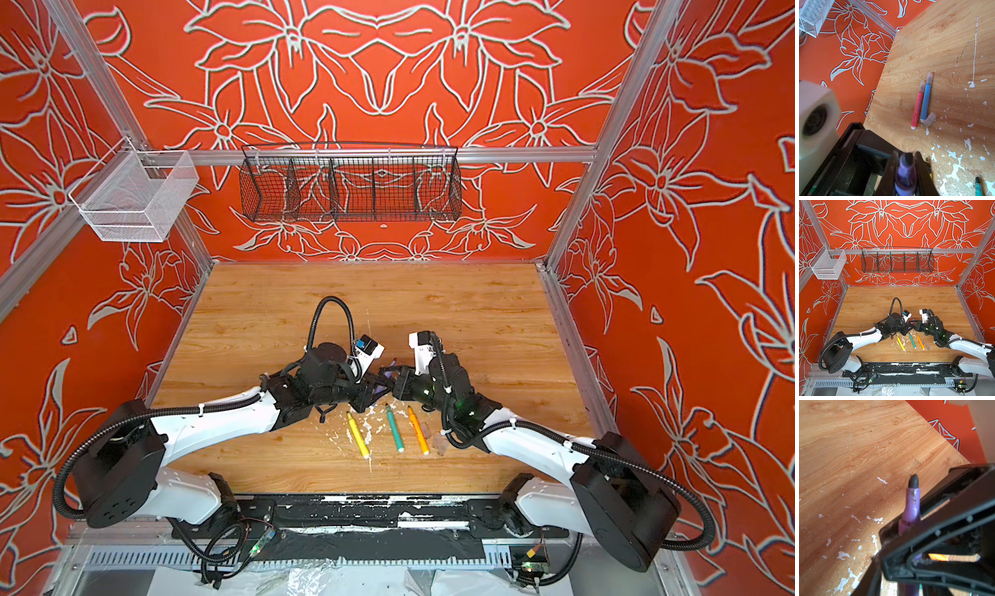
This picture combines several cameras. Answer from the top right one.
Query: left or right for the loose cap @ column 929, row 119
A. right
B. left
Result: A
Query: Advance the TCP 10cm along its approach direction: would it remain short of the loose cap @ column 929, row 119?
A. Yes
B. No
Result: A
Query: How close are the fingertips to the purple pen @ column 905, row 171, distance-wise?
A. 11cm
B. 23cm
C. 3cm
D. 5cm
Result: C
